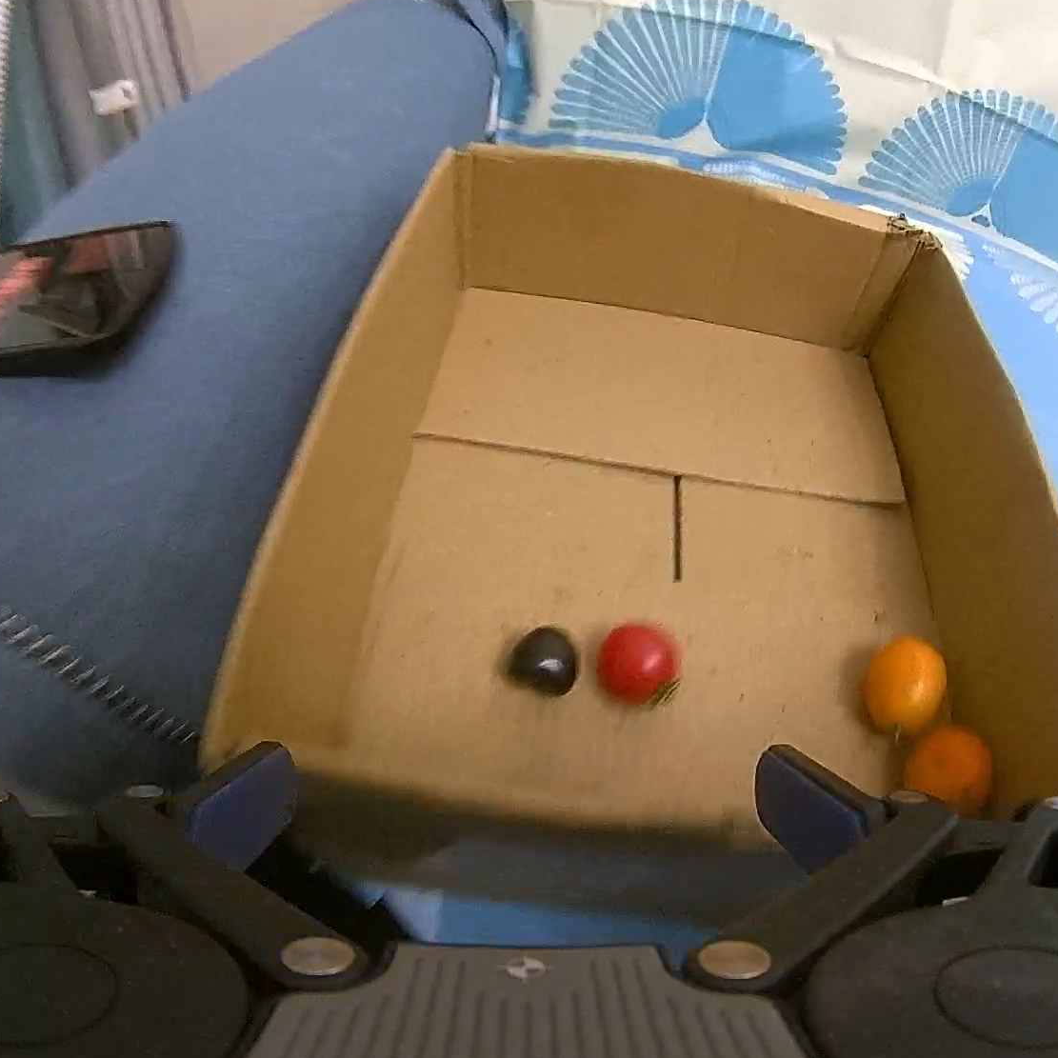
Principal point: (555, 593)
With the camera at the origin and axes x right, y down, z forward, what are the coordinates of the phone in inches?
Answer: (-6.9, -3.9, 7.8)
